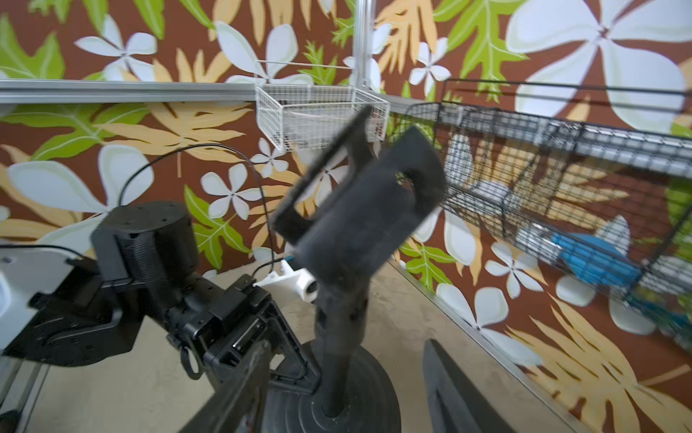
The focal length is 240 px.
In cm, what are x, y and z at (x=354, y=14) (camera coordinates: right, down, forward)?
(2.4, -46.5, 60.2)

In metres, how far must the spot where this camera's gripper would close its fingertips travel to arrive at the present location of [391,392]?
0.14

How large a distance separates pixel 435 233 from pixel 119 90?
0.67 meters

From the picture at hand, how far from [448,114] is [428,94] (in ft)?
0.29

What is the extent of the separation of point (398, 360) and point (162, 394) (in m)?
0.41

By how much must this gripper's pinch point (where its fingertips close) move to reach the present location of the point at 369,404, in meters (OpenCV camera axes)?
(0.019, 0.088, 0.097)

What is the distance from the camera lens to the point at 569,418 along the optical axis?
1.316ft

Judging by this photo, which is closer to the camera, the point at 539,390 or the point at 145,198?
the point at 539,390

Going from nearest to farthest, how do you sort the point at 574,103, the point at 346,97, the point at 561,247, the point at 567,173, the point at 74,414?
the point at 561,247, the point at 574,103, the point at 567,173, the point at 74,414, the point at 346,97

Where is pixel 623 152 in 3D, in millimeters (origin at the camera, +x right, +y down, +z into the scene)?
(322, -69, 280)

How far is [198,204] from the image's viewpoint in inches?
22.89

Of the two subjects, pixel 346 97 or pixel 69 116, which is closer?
pixel 69 116

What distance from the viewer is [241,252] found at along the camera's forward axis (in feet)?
2.29

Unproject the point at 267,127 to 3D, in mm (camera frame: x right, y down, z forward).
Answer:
(-165, -176, 520)

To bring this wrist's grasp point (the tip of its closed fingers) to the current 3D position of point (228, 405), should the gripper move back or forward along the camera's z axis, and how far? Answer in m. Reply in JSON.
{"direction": "back", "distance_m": 0.030}

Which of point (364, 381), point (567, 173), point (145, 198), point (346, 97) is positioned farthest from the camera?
point (346, 97)

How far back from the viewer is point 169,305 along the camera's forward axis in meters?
0.23

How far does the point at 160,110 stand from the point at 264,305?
462 mm

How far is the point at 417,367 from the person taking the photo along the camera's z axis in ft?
1.48

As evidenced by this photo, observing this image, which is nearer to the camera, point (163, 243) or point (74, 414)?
point (163, 243)

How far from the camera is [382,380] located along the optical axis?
0.21m

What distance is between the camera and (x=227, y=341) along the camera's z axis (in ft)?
0.65

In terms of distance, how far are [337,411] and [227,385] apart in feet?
0.47

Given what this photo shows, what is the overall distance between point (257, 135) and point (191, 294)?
1.452 feet

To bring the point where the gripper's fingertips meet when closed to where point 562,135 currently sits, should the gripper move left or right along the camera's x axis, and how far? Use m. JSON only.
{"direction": "right", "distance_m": 0.291}

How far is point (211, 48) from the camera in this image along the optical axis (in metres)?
0.47

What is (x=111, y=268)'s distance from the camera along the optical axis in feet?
0.68
